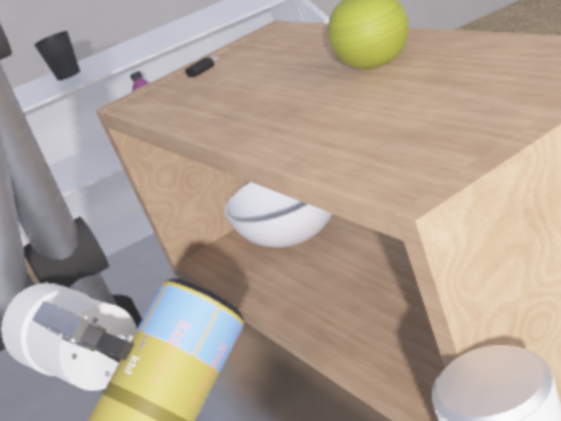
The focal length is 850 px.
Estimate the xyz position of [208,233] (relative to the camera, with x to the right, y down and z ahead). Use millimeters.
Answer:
(-82, 26, 972)

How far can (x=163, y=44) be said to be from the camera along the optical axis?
209.4cm

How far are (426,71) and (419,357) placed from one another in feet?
0.73

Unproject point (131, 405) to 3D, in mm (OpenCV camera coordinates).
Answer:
(-99, 129, 562)

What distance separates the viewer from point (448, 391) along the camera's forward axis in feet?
1.49

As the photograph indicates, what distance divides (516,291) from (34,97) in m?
1.75

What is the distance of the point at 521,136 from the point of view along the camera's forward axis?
0.49 metres

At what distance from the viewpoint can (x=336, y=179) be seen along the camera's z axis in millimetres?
531

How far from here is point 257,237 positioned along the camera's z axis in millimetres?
871

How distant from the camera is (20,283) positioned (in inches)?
30.54

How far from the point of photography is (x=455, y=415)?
1.432 ft

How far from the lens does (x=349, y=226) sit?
0.89 m
